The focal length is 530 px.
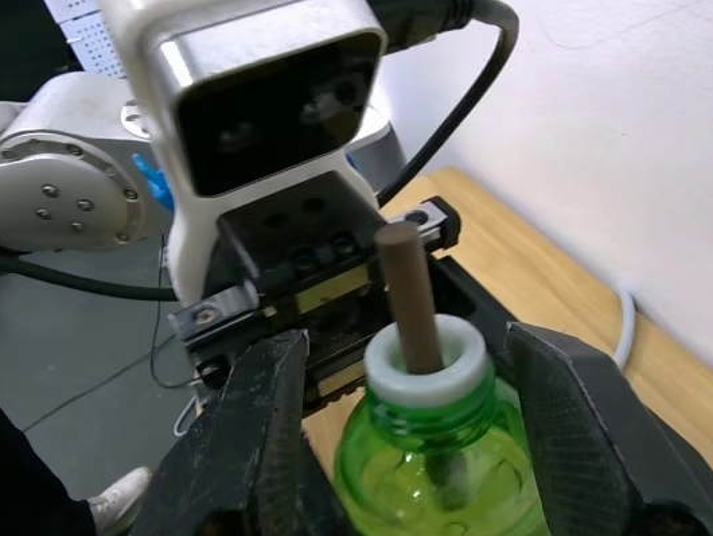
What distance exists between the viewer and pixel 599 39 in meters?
0.33

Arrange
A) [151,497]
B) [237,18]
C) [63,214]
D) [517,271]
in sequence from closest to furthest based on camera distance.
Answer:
[151,497], [237,18], [63,214], [517,271]

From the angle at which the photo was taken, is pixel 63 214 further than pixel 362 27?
Yes

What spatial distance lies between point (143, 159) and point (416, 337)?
0.15 metres

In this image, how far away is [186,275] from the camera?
5.79 inches

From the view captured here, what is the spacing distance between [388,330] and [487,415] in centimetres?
2.6

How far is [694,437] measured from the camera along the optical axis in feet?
0.98

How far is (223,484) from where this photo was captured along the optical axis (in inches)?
2.34

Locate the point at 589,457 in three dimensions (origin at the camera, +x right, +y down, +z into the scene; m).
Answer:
(0.030, 0.024, 0.065)

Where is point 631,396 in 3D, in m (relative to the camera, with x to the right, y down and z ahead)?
(0.037, 0.017, 0.069)

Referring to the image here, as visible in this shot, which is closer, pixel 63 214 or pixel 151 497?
pixel 151 497

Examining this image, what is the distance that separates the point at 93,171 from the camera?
198 millimetres

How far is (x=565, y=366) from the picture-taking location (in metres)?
0.07

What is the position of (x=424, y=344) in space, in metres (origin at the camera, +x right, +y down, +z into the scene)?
(0.012, 0.014, 0.095)

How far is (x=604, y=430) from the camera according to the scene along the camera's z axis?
6.3cm

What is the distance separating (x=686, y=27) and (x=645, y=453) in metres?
0.29

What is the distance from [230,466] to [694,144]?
320 mm

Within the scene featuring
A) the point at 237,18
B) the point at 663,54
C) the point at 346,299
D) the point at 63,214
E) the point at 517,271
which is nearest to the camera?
the point at 237,18

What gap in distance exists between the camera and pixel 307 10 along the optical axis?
9.4 centimetres

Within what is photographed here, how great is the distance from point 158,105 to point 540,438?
87 mm

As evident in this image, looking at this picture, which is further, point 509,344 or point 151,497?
point 509,344

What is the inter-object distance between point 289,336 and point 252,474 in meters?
0.03

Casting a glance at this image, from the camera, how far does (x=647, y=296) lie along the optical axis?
0.37 m
